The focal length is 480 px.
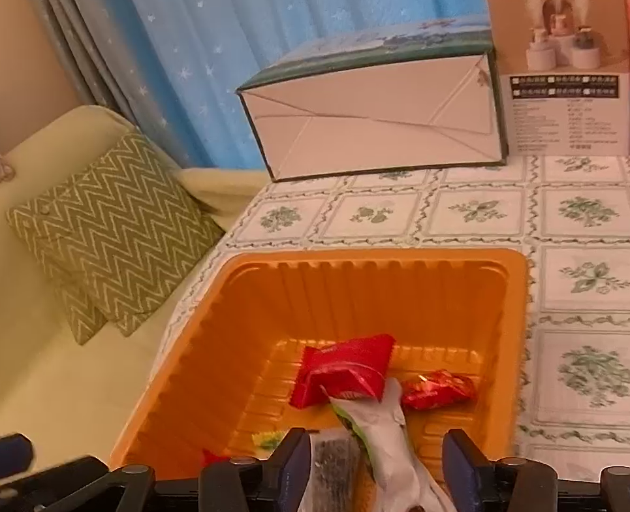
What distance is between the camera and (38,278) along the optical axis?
109.3cm

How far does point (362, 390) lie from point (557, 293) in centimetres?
16.1

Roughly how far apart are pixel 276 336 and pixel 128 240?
0.831 m

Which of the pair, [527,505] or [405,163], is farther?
[405,163]

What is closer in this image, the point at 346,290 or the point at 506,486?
the point at 506,486

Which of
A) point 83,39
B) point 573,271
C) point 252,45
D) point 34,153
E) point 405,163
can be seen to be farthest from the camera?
point 83,39

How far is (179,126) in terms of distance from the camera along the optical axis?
1337mm

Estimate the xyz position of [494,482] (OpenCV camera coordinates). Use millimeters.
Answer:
(37, 47, 88)

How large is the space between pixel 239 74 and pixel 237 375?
0.942 metres

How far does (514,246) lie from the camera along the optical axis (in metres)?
0.374

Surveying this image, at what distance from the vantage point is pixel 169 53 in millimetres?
1156

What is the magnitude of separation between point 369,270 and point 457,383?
0.093 m

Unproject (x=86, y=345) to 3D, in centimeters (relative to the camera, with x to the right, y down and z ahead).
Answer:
(-55.8, 19.6, 107.7)

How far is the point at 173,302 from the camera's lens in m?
1.096

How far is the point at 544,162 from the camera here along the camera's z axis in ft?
1.508

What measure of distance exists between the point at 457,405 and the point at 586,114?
0.335 m

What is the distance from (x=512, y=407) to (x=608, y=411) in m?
0.095

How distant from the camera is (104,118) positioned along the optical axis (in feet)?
4.088

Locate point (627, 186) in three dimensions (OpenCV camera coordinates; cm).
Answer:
(28.8, -7.5, 38.7)

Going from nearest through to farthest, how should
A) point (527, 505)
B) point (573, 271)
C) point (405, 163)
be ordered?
point (527, 505)
point (573, 271)
point (405, 163)

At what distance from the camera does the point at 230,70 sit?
1115mm

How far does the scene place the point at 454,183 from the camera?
474 millimetres

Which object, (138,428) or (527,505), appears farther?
(138,428)
